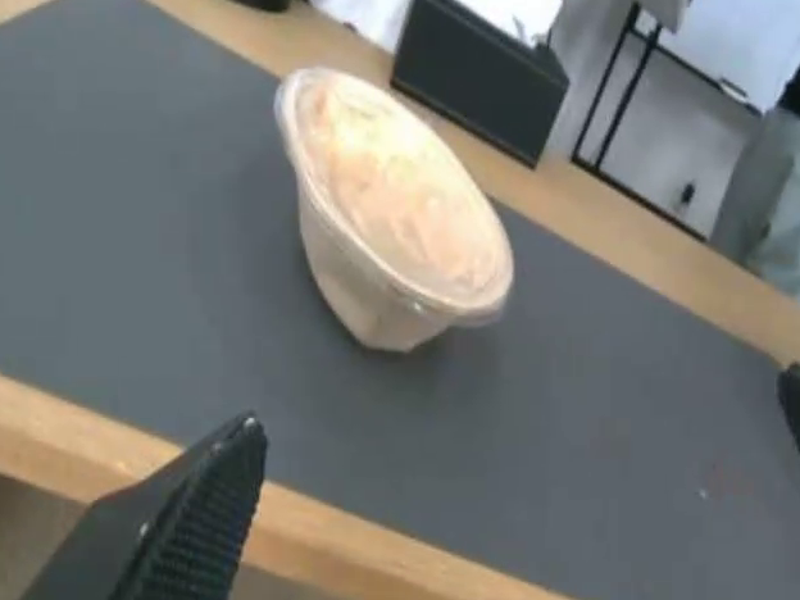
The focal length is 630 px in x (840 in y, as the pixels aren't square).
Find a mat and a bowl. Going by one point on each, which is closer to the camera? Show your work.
Mat: at (42, 178), depth ≈ 34.2 cm
Bowl: at (398, 213), depth ≈ 44.5 cm
Compare the depths: 34.2 < 44.5
Closer: mat
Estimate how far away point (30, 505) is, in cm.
96.2
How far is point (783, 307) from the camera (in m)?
0.942
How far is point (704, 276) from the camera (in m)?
0.846
